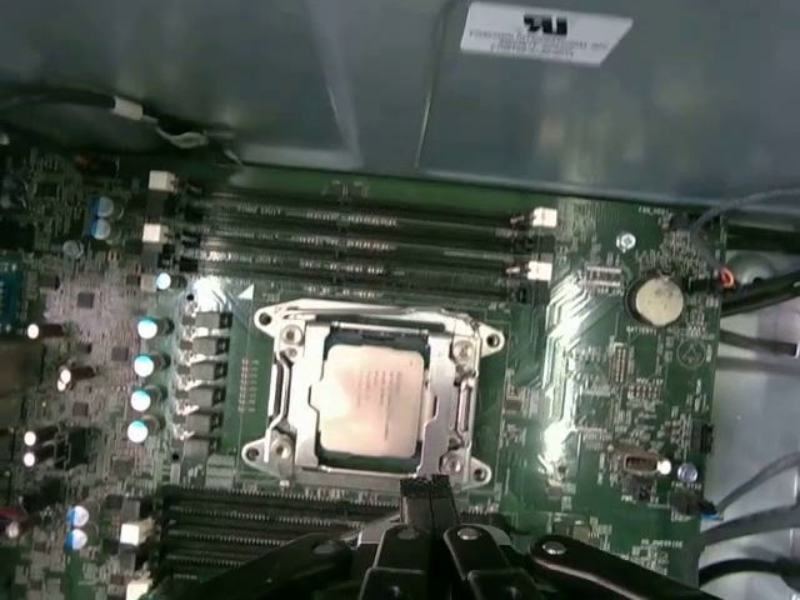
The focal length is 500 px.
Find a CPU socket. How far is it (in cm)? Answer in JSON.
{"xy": [373, 386], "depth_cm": 19.6}
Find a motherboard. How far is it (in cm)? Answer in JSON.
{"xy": [243, 349], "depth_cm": 20.4}
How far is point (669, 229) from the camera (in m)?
0.21
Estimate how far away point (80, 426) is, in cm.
20.1
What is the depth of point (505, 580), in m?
0.09
